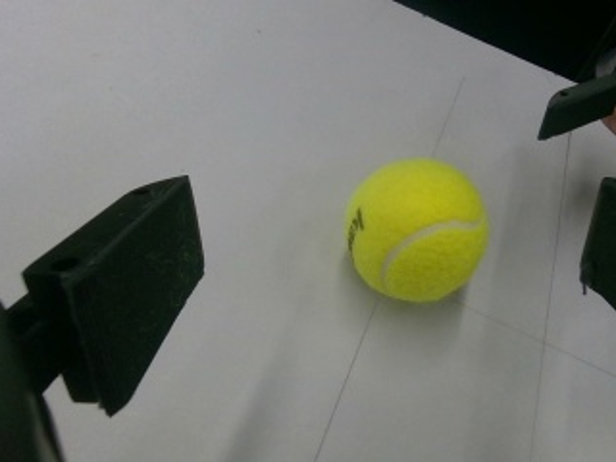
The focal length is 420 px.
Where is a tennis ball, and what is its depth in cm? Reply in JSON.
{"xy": [414, 210], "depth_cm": 17.1}
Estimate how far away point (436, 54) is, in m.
0.342
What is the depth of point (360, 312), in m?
0.208
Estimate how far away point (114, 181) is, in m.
0.211
